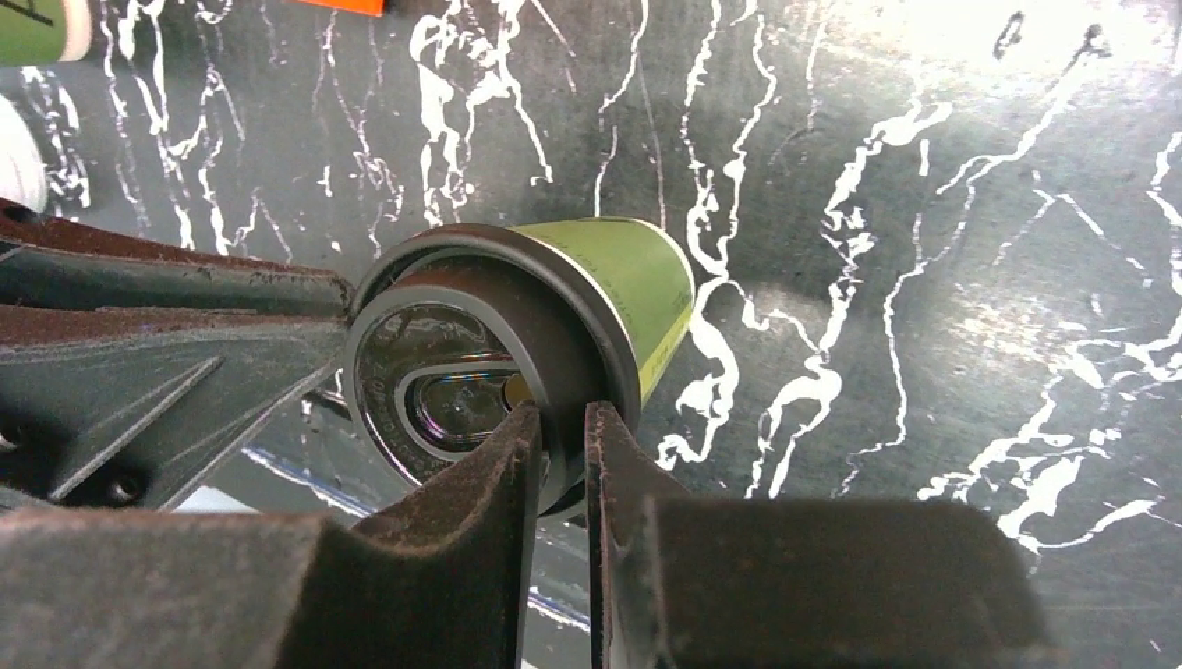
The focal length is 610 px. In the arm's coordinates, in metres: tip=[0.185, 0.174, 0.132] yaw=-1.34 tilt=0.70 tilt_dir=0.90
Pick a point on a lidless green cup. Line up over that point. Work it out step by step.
Lidless green cup: at (46, 34)
Where the gripper would land: (703, 296)
Error right in the image ~ -0.379 m
Error up in the image ~ 0.118 m
Image right, in the arm's axes = (cos(yaw), sin(yaw)) = (cos(-1.34), sin(-1.34)) = (0.229, -0.973)
Image up, in the arm's axes = (-sin(yaw), cos(yaw)) = (0.973, 0.229)
Move = error right * image right + error up * image up = -0.379 * (0.229, -0.973) + 0.118 * (0.973, 0.229) = (0.028, 0.396) m
Target = tip + move = (0.185, 0.174) + (0.028, 0.396) = (0.213, 0.570) m
Length of the move = sqrt(0.028**2 + 0.396**2) = 0.397 m
Lined up to begin with (within 0.02 m)? 0.397 >= 0.02, so no
